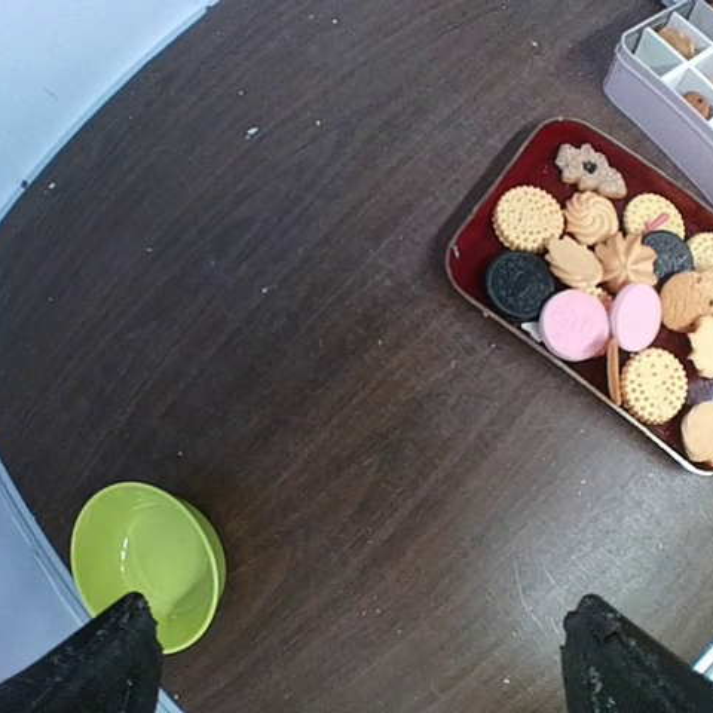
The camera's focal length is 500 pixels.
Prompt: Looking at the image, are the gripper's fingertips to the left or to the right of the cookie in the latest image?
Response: Left.

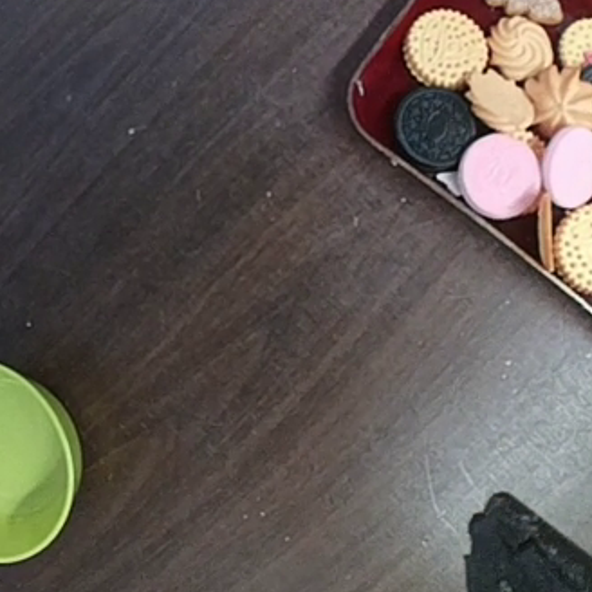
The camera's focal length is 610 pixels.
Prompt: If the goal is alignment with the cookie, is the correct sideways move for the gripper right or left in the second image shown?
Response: Right.

